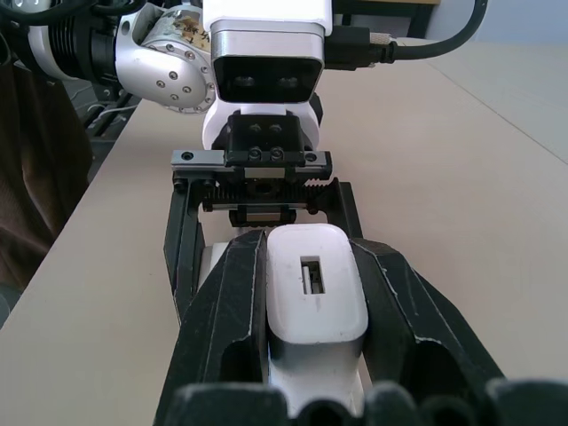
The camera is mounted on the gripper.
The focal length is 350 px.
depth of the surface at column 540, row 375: 6.1 in
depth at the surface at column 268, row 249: 3.6 in
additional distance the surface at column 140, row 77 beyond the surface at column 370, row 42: 3.4 in
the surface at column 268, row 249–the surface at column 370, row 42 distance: 3.9 in
